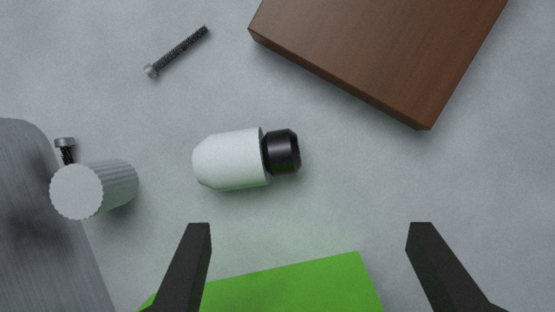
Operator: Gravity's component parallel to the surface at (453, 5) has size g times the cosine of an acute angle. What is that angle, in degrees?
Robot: 90°
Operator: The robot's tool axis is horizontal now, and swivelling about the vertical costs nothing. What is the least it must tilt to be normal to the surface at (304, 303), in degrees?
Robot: 0°
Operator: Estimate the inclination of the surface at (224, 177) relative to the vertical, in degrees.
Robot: 62°
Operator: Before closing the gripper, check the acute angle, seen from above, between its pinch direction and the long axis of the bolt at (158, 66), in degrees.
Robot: 36°
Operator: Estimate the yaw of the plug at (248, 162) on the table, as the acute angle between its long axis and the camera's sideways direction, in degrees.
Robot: 9°
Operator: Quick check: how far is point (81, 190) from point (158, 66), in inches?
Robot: 2 in
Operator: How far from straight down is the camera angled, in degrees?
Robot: 6°
